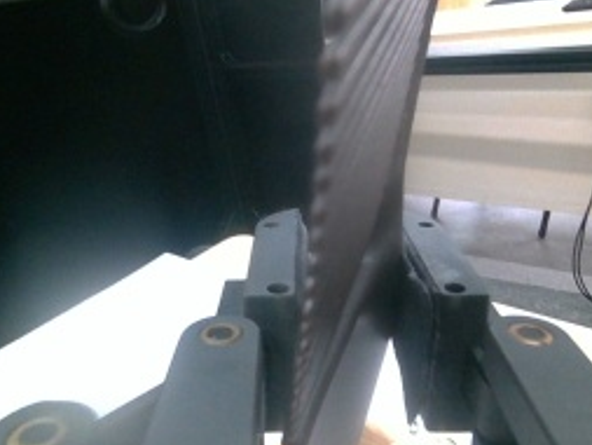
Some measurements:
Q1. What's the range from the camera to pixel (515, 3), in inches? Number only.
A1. 63.4

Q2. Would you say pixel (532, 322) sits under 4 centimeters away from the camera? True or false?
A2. False.

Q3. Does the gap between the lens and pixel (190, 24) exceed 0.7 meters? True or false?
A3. True.

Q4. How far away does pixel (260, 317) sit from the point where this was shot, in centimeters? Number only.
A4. 7.8

